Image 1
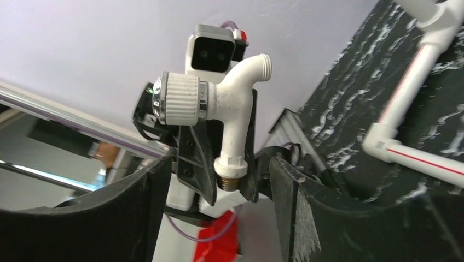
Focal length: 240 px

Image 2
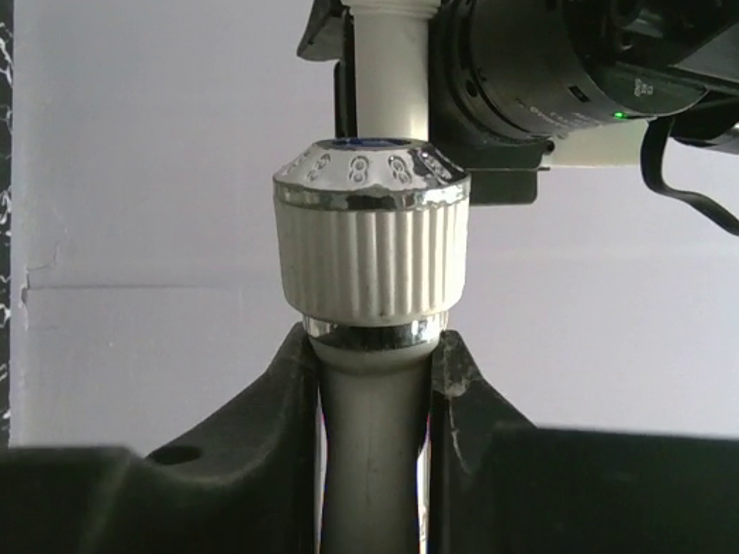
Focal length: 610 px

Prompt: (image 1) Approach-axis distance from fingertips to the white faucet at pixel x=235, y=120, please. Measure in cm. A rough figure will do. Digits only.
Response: 4

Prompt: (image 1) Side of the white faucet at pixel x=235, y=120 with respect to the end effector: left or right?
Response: right

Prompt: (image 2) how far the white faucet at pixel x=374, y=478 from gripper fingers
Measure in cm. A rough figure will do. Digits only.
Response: 4

